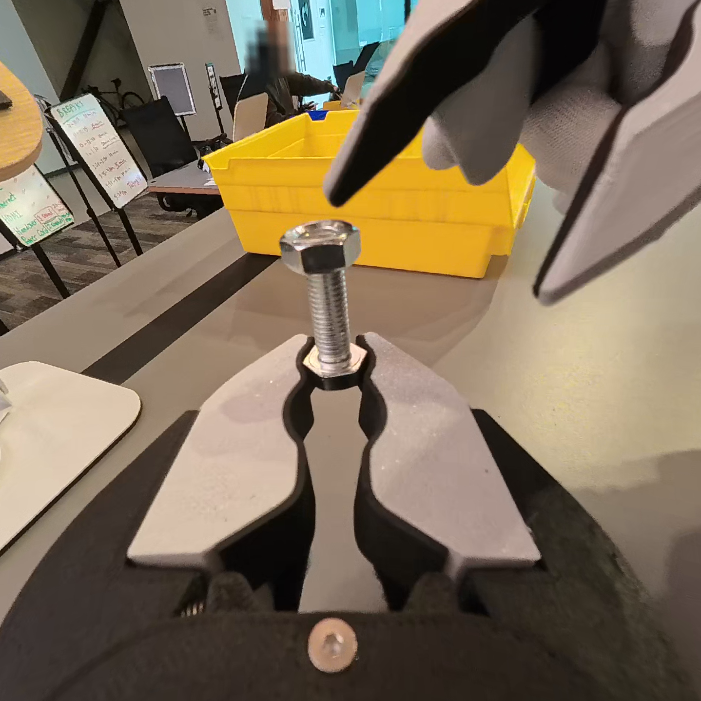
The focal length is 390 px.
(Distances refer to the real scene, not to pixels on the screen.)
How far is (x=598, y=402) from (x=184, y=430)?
9.50 inches

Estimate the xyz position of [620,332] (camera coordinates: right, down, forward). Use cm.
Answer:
(19.0, -1.1, 28.9)

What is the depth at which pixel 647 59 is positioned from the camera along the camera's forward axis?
0.117 meters

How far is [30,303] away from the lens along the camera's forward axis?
2915 mm

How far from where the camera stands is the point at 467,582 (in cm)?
6.0

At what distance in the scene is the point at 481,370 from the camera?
10.66 inches

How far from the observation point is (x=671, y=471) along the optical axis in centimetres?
20.0

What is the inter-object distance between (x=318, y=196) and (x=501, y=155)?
0.251 m

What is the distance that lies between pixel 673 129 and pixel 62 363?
1.296ft

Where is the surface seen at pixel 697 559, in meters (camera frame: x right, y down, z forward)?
(0.146, 0.090, 0.167)

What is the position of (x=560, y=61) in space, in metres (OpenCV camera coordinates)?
(0.060, -0.082, 0.122)

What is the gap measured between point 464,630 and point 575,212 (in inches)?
2.65

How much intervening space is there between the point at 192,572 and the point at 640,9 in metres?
0.170

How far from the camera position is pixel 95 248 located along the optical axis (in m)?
3.692

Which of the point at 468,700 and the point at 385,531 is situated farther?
the point at 385,531

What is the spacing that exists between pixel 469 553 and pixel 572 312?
298mm

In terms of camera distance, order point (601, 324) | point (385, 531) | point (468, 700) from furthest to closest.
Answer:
1. point (601, 324)
2. point (385, 531)
3. point (468, 700)

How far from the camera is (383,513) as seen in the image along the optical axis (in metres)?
0.068

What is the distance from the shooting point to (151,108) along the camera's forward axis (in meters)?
2.761

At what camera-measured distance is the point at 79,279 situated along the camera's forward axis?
3.184m

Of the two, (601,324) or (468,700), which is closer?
(468,700)

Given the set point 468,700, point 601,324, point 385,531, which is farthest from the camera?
point 601,324
